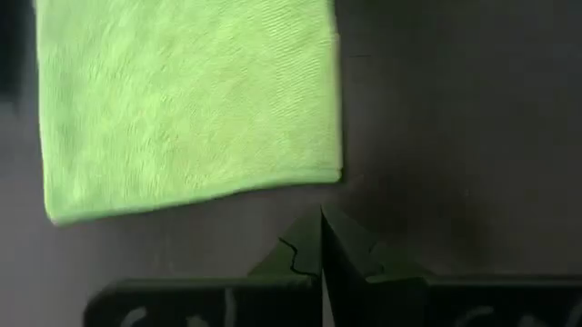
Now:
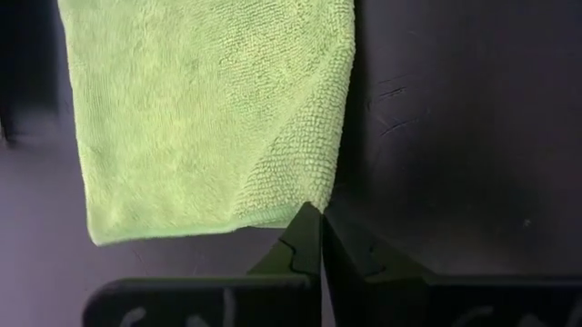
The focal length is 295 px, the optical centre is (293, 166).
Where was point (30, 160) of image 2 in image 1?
out of view
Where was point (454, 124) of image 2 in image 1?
[404, 109]
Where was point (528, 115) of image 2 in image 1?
[462, 102]
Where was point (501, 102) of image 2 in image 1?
[441, 91]
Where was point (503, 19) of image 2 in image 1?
[440, 25]
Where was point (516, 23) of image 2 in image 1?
[450, 28]
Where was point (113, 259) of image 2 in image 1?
[65, 248]
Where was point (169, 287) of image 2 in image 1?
on the gripper
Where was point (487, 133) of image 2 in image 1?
[431, 116]
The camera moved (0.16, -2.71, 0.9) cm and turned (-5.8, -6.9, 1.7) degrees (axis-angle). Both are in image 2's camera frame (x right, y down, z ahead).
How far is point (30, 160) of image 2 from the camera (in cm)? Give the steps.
In image 1: out of view, so can't triangulate
Depth ≈ 23.4 cm
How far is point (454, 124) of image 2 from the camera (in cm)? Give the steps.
In image 1: (404, 109)
Lens distortion: small
Corrected for the turn = (404, 109) rotated by (5.8, 6.9, -1.7) degrees = (448, 69)
Disparity in y = 69 - 124 = -55 px
Pixels from centre = 69 - 166 = -97 px
Depth = (focal length · move down - pixels from centre · move ahead) / disparity = (295 · (-2.71) - (-97) · 0.9) / (-55) = (-799.45 - (-87.3)) / (-55) = -712.15 / (-55) = 12.9 cm
